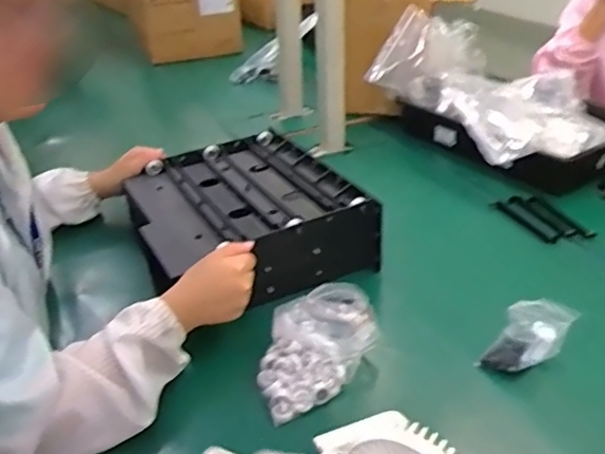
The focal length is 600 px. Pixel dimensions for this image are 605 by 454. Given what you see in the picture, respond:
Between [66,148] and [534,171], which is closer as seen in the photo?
[534,171]

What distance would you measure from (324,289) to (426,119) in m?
0.76

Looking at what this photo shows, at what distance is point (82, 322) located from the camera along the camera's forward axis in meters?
0.86

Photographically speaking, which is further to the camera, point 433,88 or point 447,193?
point 433,88

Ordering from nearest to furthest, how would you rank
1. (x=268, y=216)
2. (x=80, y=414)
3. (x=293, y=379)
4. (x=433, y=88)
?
(x=80, y=414) < (x=293, y=379) < (x=268, y=216) < (x=433, y=88)

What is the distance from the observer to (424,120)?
4.704ft

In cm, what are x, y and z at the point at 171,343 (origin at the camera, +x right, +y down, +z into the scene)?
(-14.9, 13.2, 67.9)

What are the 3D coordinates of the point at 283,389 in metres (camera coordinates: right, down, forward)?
(-0.022, 0.181, 0.670)

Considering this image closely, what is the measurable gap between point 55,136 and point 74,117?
16.0 cm

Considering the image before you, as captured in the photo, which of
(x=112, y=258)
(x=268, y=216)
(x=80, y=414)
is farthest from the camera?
(x=112, y=258)

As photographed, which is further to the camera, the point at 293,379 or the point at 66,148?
the point at 66,148

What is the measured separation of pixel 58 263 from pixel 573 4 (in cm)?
141.5

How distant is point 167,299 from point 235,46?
1.75 m

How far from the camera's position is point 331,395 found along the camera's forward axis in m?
0.68

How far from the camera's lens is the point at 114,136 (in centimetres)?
178.2

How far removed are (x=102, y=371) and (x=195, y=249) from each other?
9.46 inches

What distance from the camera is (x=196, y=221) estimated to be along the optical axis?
89.4 cm

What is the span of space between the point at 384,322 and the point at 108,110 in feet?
4.57

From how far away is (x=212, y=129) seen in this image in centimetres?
185.0

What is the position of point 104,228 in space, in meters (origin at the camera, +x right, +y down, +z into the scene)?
(-0.375, 0.003, 1.137)

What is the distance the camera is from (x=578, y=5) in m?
1.56

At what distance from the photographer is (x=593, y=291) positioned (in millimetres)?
866

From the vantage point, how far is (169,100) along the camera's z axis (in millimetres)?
2055
